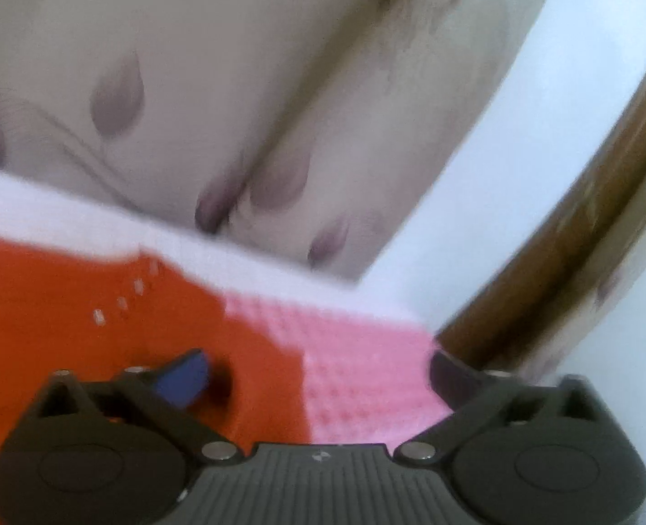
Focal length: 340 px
### How far from the camera would you say the surface at (265, 388) is?
8.8 in

### How much distance separates the camera from the orange garment at (75, 332)?
6.3 in

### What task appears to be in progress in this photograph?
The gripper appears to be handling or arranging cloth items, though the exact task is not clear.

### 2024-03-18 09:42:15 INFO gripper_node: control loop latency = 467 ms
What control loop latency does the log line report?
The reported control loop latency is 467 ms.

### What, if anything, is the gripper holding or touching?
Nothing is clearly held between the jaws

### what's the gap in depth from the surface at (180, 203) to the surface at (485, 207)
7.6 in

### camera distance: the surface at (280, 299) less than the surface at (151, 93)? (Y/N)
N

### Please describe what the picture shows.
A black and grey gripper is seen in front of an orange cloth item with small white spots and a pink textured cloth on a white surface, with leaf-patterned fabric and a brown post behind.

